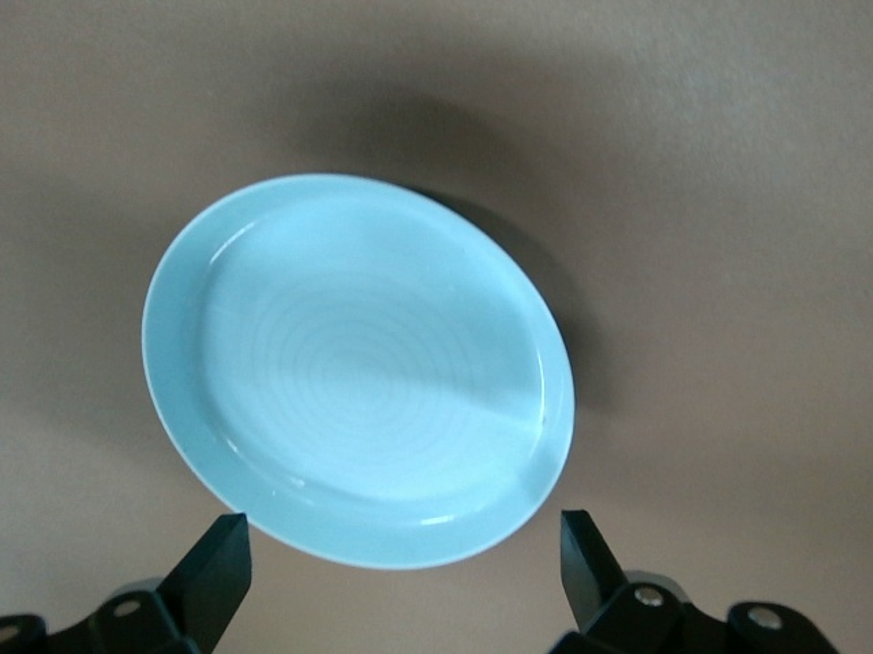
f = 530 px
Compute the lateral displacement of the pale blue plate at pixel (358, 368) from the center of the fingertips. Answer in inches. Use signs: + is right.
-1
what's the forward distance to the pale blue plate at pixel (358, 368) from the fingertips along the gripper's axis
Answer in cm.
7
